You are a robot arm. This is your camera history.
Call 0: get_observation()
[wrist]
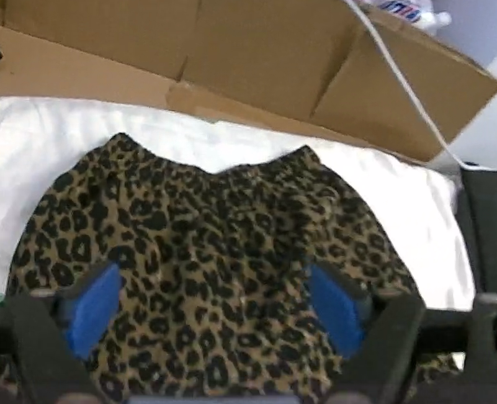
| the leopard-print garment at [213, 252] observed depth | 19.7 in |
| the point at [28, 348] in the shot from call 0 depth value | 2.8 in |
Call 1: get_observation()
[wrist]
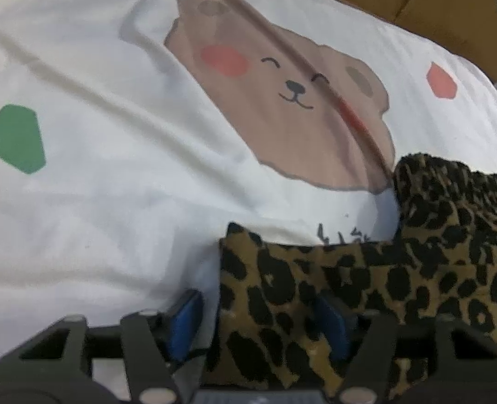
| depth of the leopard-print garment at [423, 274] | 6.3 in |
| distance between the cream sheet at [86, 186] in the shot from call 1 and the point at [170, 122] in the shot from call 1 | 2.6 in |
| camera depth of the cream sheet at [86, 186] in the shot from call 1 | 6.6 in |
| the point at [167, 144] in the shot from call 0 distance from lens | 23.4 in |
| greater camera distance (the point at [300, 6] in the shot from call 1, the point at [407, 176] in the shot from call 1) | the point at [300, 6] in the shot from call 1 |
